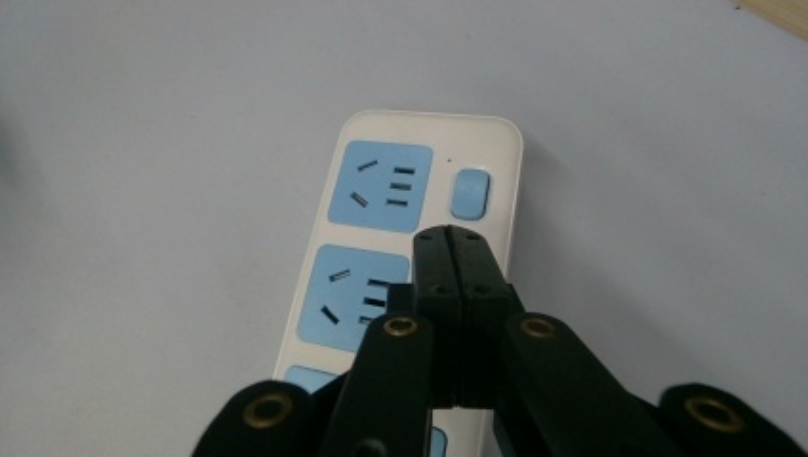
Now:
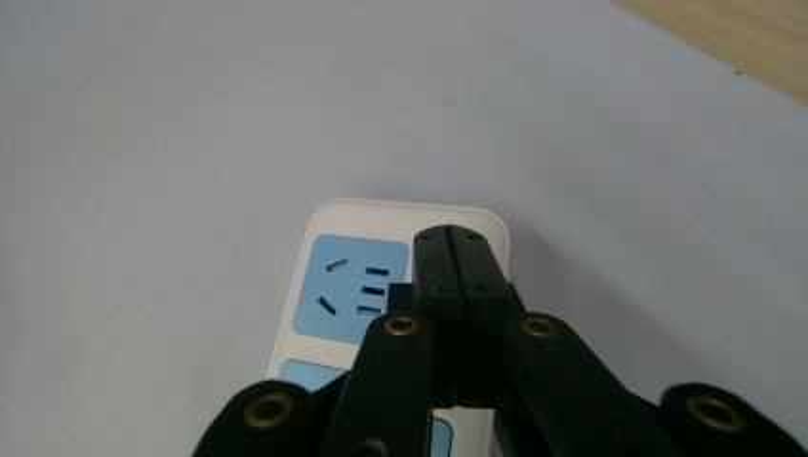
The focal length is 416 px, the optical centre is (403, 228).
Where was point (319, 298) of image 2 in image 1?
[352, 193]
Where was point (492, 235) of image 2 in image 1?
[508, 139]
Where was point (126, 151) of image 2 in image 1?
[158, 80]
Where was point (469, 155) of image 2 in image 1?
[485, 82]
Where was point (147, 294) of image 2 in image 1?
[184, 206]
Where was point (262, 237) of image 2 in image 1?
[291, 155]
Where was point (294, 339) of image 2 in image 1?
[329, 228]
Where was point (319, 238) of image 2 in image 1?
[351, 144]
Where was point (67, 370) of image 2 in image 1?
[112, 273]
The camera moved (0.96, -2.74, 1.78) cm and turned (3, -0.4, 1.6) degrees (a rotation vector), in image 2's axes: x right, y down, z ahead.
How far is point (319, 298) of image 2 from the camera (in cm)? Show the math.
Same point in image 1: (352, 193)
Lens distortion: small
With the camera's turn undone = (352, 193) rotated by (-3, 0.4, -1.6) degrees = (354, 216)
Disparity in y = 216 − 298 = -82 px
Pixels from centre = 216 − 228 = -12 px
Depth = (focal length × move down − pixels from centre × move ahead) / disparity = (416 × (-2.74) − (-12) × 1.78) / (-82) = (-1139.84 − (-21.36)) / (-82) = -1118.48 / (-82) = 13.6 cm
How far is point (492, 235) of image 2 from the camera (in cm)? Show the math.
Same point in image 1: (508, 139)
Lens distortion: small
With the camera's turn undone = (508, 139) rotated by (-3, 0.4, -1.6) degrees = (508, 159)
Disparity in y = 159 − 235 = -76 px
Pixels from centre = 159 − 228 = -69 px
Depth = (focal length × move down − pixels from centre × move ahead) / disparity = (416 × (-2.74) − (-69) × 1.78) / (-76) = (-1139.84 − (-122.82)) / (-76) = -1017.02 / (-76) = 13.4 cm
